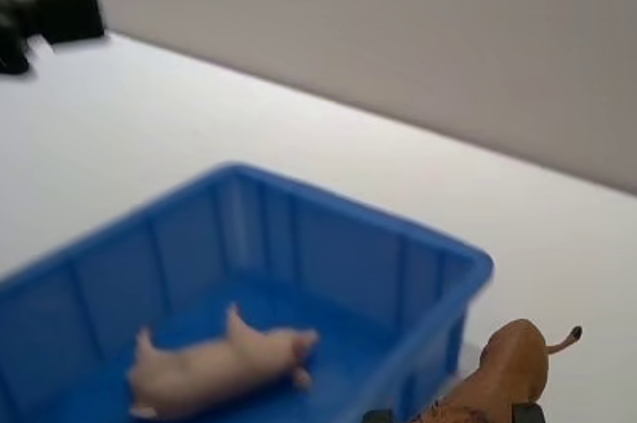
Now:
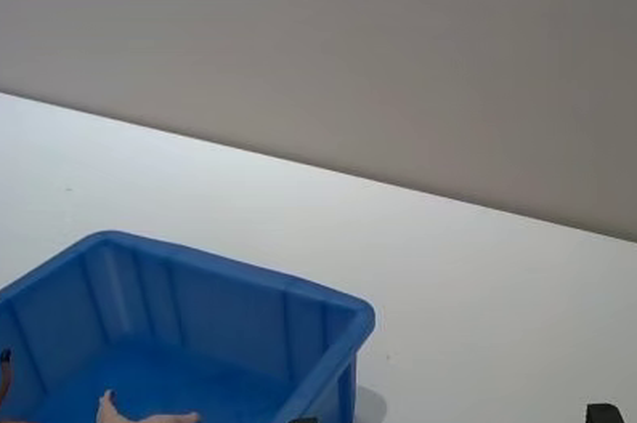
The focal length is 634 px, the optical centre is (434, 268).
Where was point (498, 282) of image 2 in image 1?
[606, 258]
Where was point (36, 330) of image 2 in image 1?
[169, 249]
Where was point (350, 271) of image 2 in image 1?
[458, 232]
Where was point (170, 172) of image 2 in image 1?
[289, 123]
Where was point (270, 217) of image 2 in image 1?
[381, 173]
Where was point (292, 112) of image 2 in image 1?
[410, 74]
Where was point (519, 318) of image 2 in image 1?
[626, 294]
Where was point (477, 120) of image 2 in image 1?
[598, 94]
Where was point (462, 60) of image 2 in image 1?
[590, 30]
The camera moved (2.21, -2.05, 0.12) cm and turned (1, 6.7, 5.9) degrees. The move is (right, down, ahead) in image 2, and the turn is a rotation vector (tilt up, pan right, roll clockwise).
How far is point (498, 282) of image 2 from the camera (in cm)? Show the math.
In image 1: (606, 258)
Lens distortion: small
With the camera's turn undone = (606, 258) rotated by (-1, -6.7, -5.9) degrees = (527, 256)
Disparity in x = 527 - 498 = 29 px
Pixels from centre = 527 - 434 = 93 px
Depth = (focal length * move right - pixels from centre * move ahead) / disparity = (634 * 2.21 - 93 * 0.12) / 29 = (1401.14 - 11.16) / 29 = 1389.98 / 29 = 47.9 cm
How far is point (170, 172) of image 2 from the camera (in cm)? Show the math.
In image 1: (289, 123)
Lens distortion: small
With the camera's turn undone = (289, 123) rotated by (-1, -6.7, -5.9) degrees = (195, 150)
Disparity in x = 195 - 170 = 25 px
Pixels from centre = 195 - 434 = -239 px
Depth = (focal length * move right - pixels from centre * move ahead) / disparity = (634 * 2.21 - (-239) * 0.12) / 25 = (1401.14 - (-28.68)) / 25 = 1429.82 / 25 = 57.2 cm
